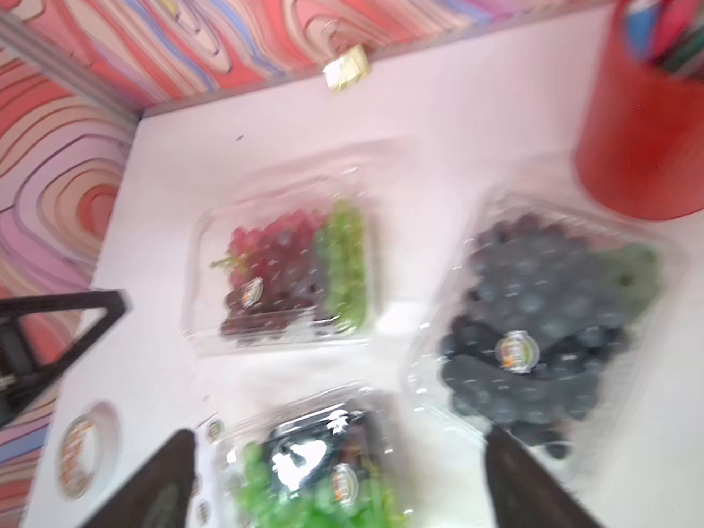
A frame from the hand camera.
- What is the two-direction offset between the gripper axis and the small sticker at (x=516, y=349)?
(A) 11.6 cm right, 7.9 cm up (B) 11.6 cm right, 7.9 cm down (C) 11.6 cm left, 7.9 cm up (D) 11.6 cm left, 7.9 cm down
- B
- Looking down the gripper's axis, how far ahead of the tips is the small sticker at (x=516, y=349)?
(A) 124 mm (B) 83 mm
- A
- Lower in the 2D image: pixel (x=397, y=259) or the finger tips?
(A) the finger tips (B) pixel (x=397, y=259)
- A
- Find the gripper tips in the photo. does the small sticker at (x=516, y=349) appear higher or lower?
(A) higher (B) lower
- A
